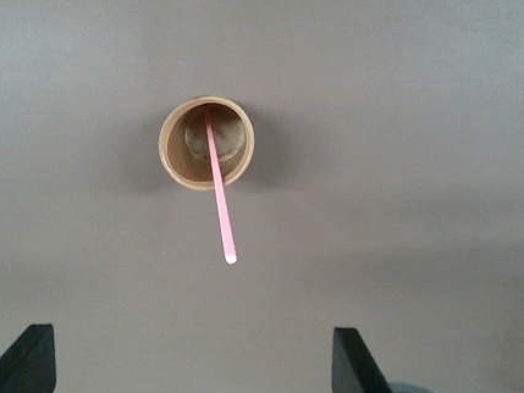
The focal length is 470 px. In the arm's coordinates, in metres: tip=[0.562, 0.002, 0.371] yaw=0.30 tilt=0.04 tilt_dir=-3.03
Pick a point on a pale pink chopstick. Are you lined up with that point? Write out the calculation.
Pale pink chopstick: pixel (219, 191)
Where the gripper would land: (229, 182)
Gap right in the picture ~ -0.002 m
Gap up in the picture ~ 0.020 m
Picture right, in the arm's axes = (cos(yaw), sin(yaw)) = (cos(0.30), sin(0.30)) = (0.955, 0.296)
Picture up, in the arm's axes = (-sin(yaw), cos(yaw)) = (-0.296, 0.955)
Move = gap right * picture right + gap up * picture up = -0.002 * (0.955, 0.296) + 0.020 * (-0.296, 0.955) = (-0.008, 0.019) m
Goal = tip + move = (0.562, 0.002) + (-0.008, 0.019) = (0.554, 0.021) m
Distance to move = sqrt((-0.008)**2 + 0.019**2) = 0.021 m
Lined up (within 0.02 m)? 0.021 >= 0.02, so no
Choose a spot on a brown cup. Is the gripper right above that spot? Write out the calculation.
Brown cup: pixel (235, 133)
Where the gripper would land: (229, 182)
Gap right in the picture ~ 0.007 m
Gap up in the picture ~ 0.056 m
Picture right, in the arm's axes = (cos(yaw), sin(yaw)) = (cos(0.30), sin(0.30)) = (0.955, 0.296)
Picture up, in the arm's axes = (-sin(yaw), cos(yaw)) = (-0.296, 0.955)
Move = gap right * picture right + gap up * picture up = 0.007 * (0.955, 0.296) + 0.056 * (-0.296, 0.955) = (-0.010, 0.056) m
Goal = tip + move = (0.562, 0.002) + (-0.010, 0.056) = (0.552, 0.058) m
Distance to move = sqrt((-0.010)**2 + 0.056**2) = 0.057 m
Lined up (within 0.02 m)? 0.057 >= 0.02, so no
